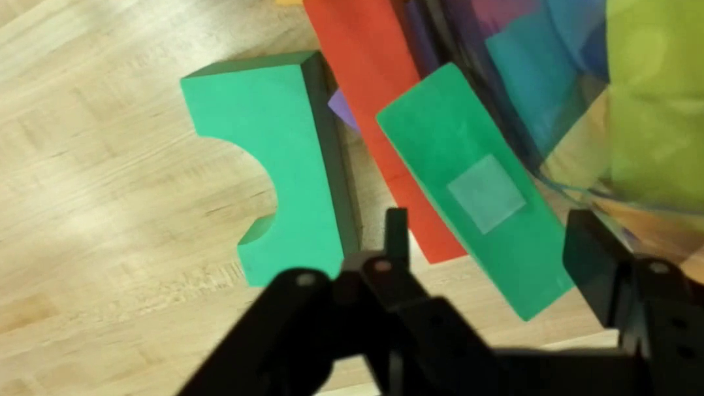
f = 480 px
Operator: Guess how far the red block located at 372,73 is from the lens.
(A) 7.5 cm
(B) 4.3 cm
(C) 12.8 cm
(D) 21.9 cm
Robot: (D)
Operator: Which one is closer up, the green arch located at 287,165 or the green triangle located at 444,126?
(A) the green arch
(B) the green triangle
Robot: (B)
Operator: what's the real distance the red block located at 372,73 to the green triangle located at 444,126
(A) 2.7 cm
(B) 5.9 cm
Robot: (B)
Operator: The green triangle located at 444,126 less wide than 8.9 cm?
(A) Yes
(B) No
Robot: (A)
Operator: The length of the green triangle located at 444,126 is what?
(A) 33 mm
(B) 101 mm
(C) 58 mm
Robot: (B)
